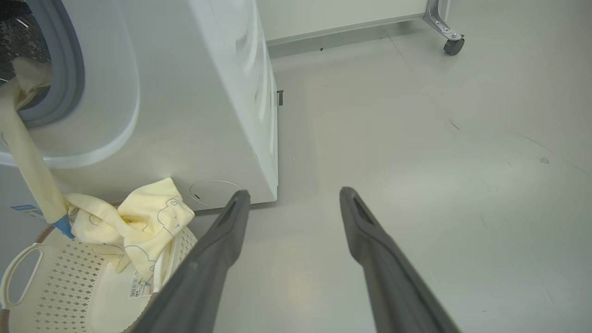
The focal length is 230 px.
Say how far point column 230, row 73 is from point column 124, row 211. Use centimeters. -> 26.8 centimeters
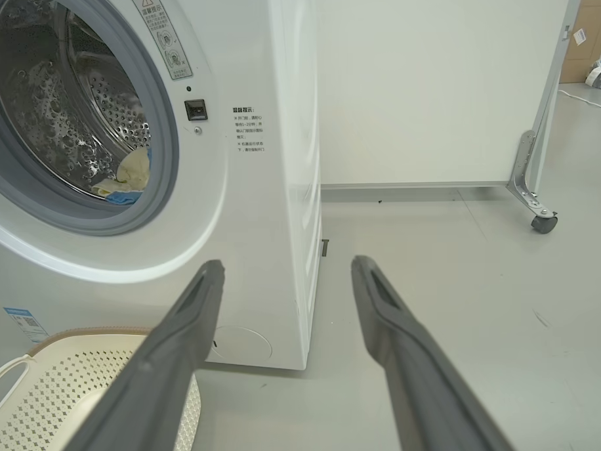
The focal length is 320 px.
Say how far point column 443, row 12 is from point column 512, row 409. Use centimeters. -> 85.5 centimeters
